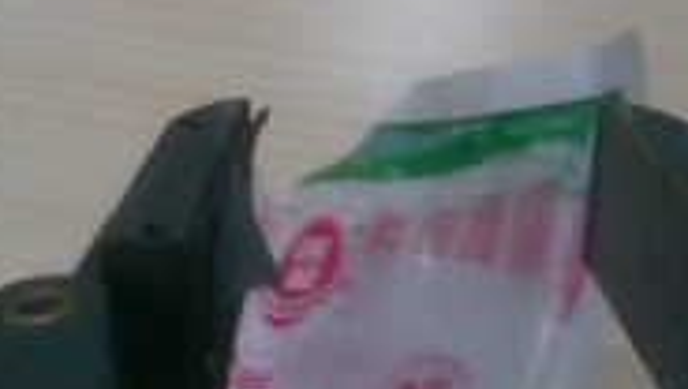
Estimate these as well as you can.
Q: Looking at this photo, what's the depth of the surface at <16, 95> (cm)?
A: About 28.8cm.
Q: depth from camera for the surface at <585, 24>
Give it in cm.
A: Close to 30.6cm.
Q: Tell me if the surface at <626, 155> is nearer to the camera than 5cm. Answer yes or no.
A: No.
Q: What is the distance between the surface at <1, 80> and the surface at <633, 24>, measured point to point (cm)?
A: My estimate is 23.7cm.
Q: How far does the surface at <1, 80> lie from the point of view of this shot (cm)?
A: 29.4cm from the camera.
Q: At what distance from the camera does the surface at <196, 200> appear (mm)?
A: 80mm from the camera.
